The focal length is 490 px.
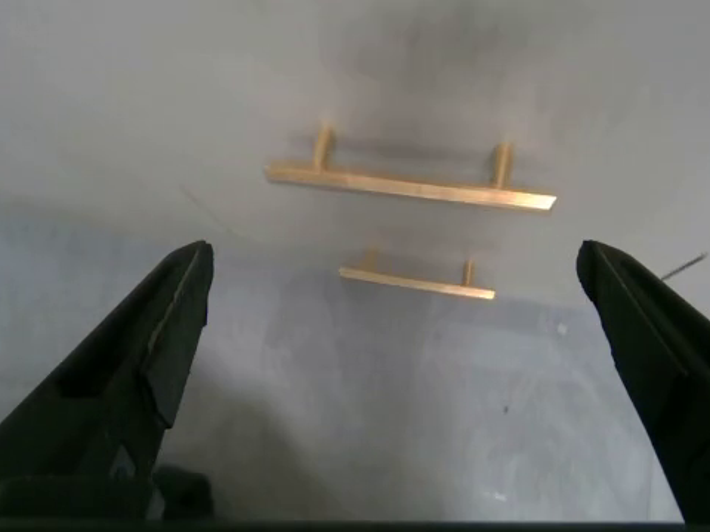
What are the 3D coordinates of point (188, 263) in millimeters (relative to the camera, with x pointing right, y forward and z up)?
(-38, 110, 1)

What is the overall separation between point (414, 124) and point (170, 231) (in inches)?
15.48

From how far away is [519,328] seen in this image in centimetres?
60.7

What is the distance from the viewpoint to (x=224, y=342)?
684 mm

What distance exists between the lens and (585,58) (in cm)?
18.3

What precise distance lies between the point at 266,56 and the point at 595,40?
136mm

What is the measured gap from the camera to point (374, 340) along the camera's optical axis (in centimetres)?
64.0

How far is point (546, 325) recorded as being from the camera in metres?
0.603

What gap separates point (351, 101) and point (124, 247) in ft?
2.073

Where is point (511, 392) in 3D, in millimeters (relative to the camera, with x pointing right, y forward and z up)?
(192, 590, -156)

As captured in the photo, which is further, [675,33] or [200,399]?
[200,399]

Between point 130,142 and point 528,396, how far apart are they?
507 mm

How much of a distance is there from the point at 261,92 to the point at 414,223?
0.566ft

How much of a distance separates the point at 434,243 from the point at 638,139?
202mm

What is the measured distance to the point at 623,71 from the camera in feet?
0.609

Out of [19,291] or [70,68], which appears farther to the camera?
[19,291]

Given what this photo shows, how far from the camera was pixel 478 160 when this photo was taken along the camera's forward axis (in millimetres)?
270

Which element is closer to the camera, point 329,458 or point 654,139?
point 654,139

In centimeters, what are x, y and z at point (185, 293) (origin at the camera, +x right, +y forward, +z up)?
(-3.7, 10.5, -0.6)

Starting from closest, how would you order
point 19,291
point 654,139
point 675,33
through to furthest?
point 675,33
point 654,139
point 19,291

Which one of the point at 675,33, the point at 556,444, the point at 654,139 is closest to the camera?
the point at 675,33

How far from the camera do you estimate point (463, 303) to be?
0.635m

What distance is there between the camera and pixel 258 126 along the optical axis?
0.281 meters
